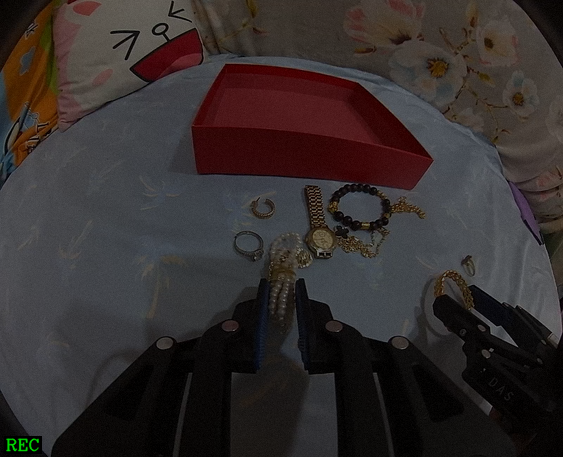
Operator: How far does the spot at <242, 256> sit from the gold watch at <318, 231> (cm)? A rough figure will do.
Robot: Roughly 6 cm
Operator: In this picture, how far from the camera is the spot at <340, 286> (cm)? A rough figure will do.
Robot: Roughly 14 cm
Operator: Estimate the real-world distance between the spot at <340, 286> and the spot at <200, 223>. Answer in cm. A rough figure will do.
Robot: Roughly 11 cm
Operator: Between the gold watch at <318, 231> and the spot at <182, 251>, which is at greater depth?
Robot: The gold watch at <318, 231>
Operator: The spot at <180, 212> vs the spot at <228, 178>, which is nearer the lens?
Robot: The spot at <180, 212>
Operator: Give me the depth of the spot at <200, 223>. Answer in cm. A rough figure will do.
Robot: Roughly 15 cm
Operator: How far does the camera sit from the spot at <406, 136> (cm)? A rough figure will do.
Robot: Roughly 22 cm
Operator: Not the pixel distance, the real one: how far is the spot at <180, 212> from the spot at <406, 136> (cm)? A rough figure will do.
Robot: Roughly 27 cm
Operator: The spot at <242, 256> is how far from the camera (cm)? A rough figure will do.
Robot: Roughly 14 cm
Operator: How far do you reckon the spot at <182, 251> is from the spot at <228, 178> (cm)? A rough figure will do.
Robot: Roughly 8 cm
